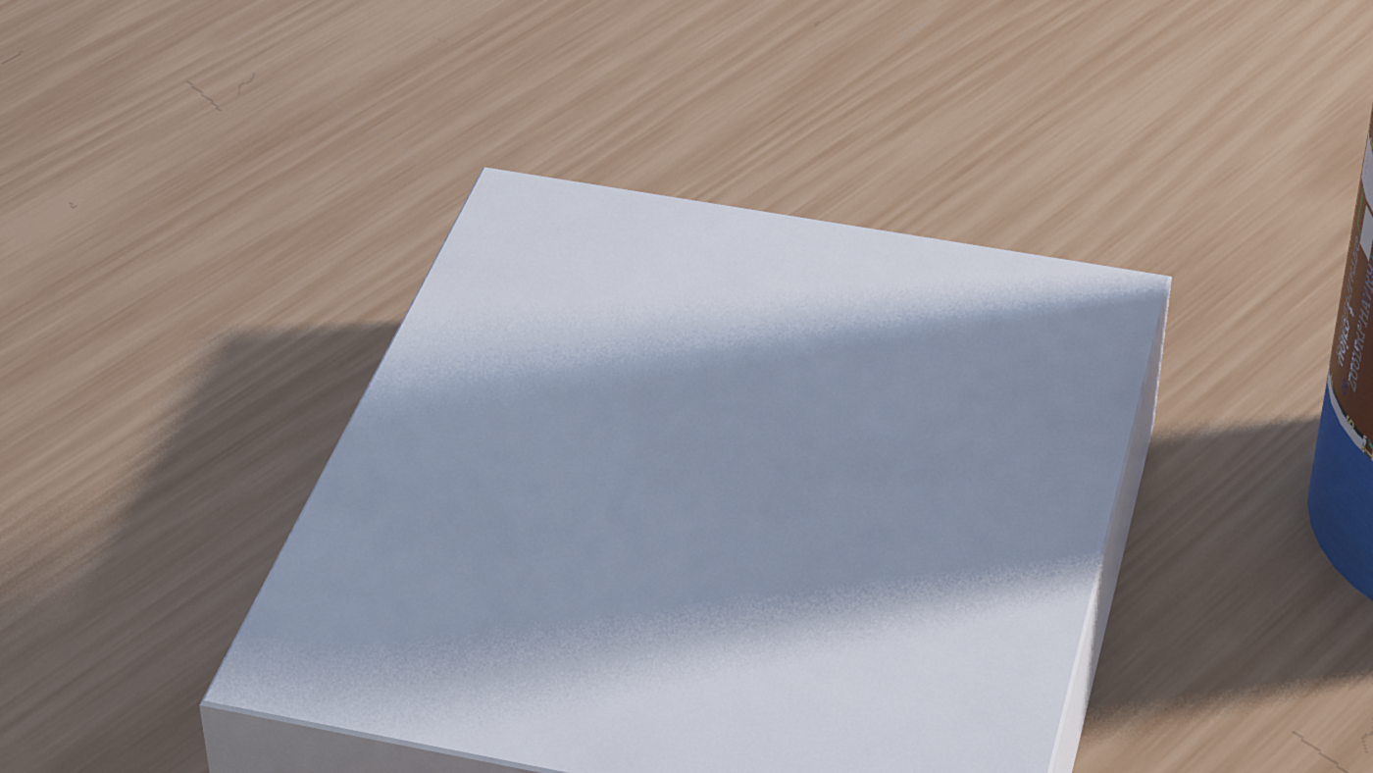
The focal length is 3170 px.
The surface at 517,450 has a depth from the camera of 73.1 cm.
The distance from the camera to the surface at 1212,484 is 79.5 cm.
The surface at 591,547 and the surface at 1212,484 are 17.7 cm apart.
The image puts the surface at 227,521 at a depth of 78.6 cm.
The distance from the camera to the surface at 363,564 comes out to 70.2 cm.
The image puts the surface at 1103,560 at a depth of 70.6 cm.
